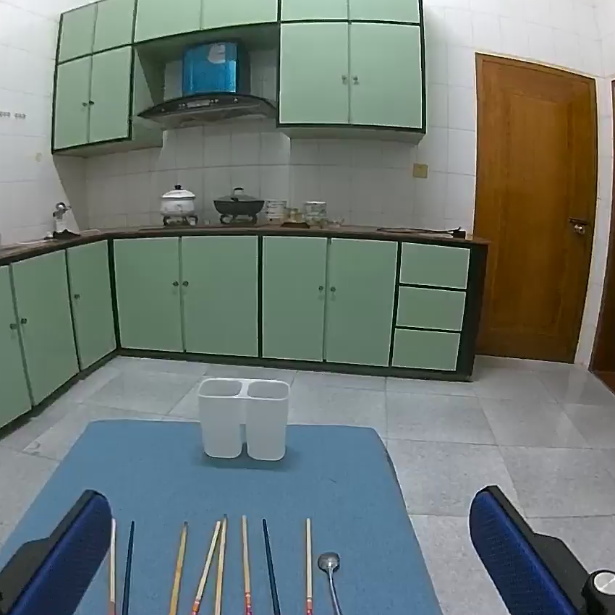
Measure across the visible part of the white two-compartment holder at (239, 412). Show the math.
Actual size ≈ 14.5 cm
Opposite edges: (199, 417), (286, 421)
Apparent size = √((286 − 199)² + (421 − 417)²) = 87 px
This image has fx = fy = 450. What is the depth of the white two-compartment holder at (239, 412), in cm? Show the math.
Distance from the camera = focal length × actual size ÷ apparent size = 450 × 14.5 ÷ 87 = 75.0 cm
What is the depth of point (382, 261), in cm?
221.8
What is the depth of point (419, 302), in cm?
225.5
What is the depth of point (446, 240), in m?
2.109
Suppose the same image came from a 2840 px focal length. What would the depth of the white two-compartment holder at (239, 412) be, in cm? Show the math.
Distance from the camera = focal length × actual size ÷ apparent size = 2840 × 14.5 ÷ 87 = 473.3 cm
